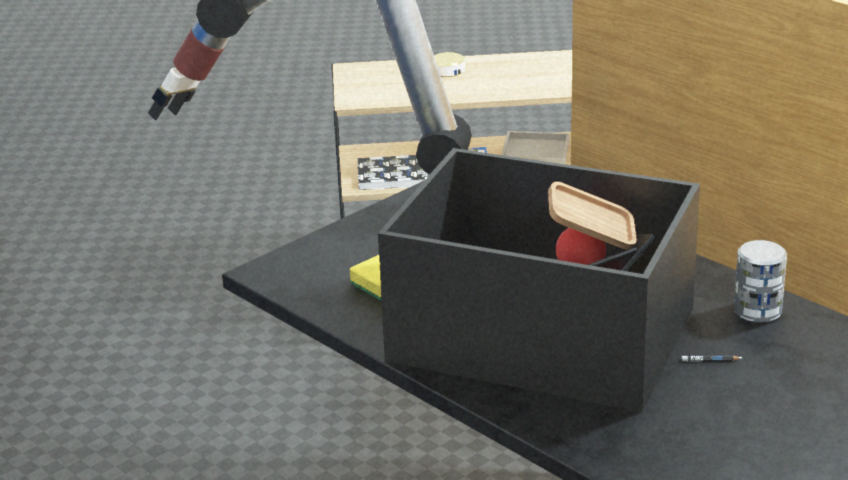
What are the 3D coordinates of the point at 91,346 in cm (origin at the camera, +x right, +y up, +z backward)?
(-89.1, -28.5, -415.8)

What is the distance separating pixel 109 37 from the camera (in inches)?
242.71

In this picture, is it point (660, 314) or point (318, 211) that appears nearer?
point (660, 314)

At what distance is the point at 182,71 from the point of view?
2691mm

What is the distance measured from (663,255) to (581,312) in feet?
0.460

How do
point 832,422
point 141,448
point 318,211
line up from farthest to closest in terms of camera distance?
point 318,211 → point 141,448 → point 832,422

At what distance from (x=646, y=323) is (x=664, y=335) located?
0.141 metres

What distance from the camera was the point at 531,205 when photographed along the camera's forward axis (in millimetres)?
2462

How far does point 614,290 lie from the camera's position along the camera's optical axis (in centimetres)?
212.9

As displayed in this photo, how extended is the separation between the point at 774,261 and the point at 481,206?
471 mm

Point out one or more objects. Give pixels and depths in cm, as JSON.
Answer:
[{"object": "tray", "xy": [591, 215], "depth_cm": 232.7}, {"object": "can", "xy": [760, 281], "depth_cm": 236.2}]

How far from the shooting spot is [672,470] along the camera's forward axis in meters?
2.086

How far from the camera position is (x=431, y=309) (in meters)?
2.265

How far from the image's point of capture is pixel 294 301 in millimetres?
2507

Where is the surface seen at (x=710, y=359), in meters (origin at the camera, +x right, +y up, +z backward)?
(0.426, -0.178, -2.309)

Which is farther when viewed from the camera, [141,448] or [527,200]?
[141,448]

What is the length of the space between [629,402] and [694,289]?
1.175 ft

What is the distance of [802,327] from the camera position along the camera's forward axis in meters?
2.387
